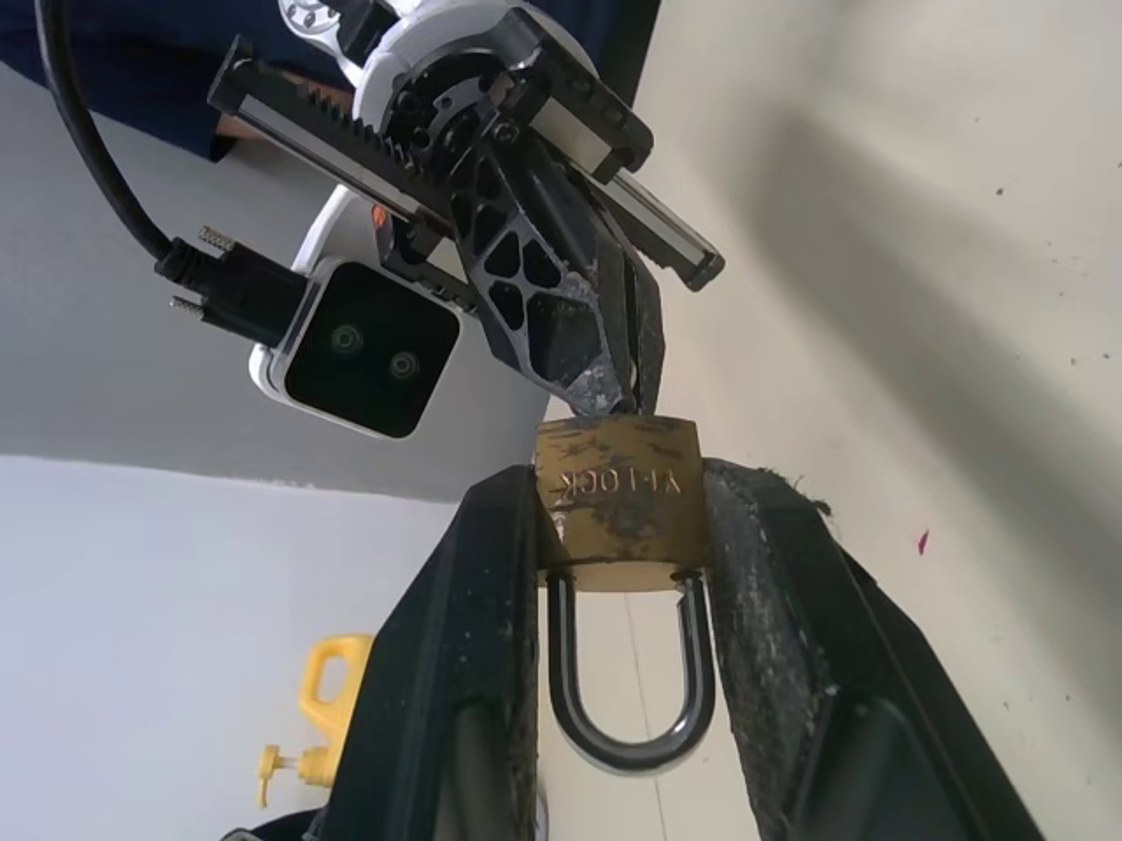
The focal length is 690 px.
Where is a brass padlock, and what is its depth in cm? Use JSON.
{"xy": [621, 491], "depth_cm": 9.3}
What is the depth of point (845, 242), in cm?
24.9
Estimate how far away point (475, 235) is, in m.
0.138
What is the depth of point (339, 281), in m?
0.165
